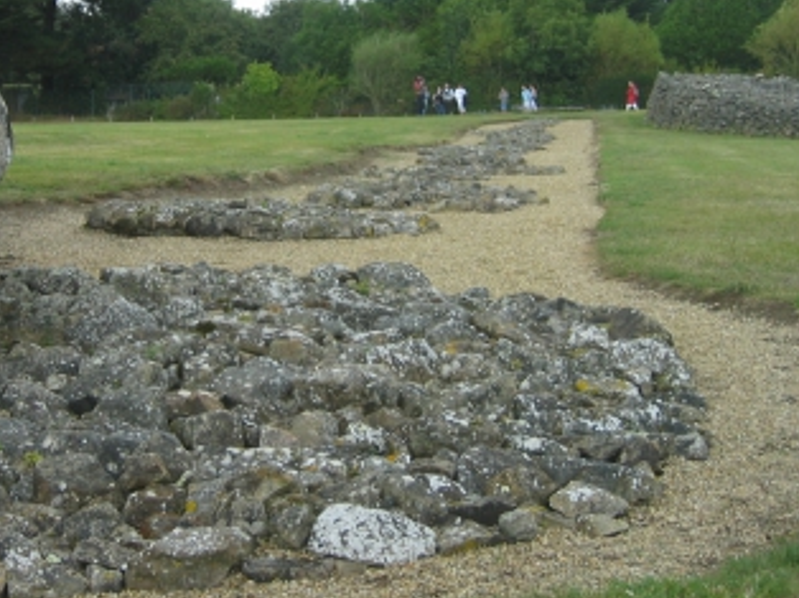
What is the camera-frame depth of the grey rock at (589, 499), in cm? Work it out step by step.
Edge pixels: (548, 503), (626, 501)
Actual size parallel to the image plane ≈ 32.8 cm
Apparent size = √((626 - 548)² + (503 - 501)²) = 78 px
Focal length ≈ 1270 px
Distance from the camera = focal length · actual size / apparent size = 1270 · 32.8 / 78 = 534.1 cm
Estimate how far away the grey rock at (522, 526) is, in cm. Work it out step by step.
Edge pixels: (497, 524), (542, 525)
Actual size parallel to the image plane ≈ 17.6 cm
Apparent size = √((542 - 497)² + (525 - 524)²) = 45 px
Distance from the camera = focal length · actual size / apparent size = 1270 · 17.6 / 45 = 496.7 cm
